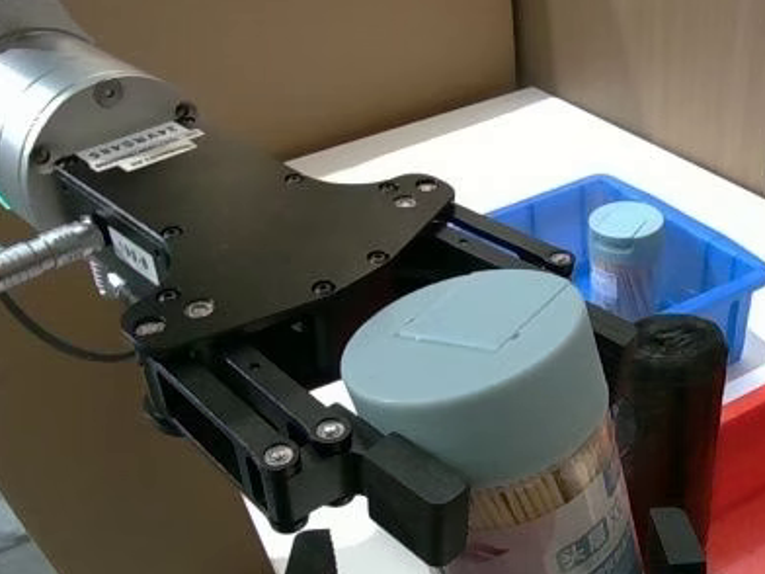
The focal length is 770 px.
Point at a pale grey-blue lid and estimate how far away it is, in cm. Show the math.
Pixel: (481, 368)
Edges: (358, 413), (595, 350)
Span in the image = sqrt((595 - 358)^2 + (413 - 350)^2) = 245 px
Actual span ≈ 4.4 cm
Depth = focal length * actual span / span in the image = 770 * 4.4 / 245 = 13.8 cm
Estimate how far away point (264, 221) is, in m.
0.18
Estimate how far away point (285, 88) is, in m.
0.81
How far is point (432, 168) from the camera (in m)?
0.79
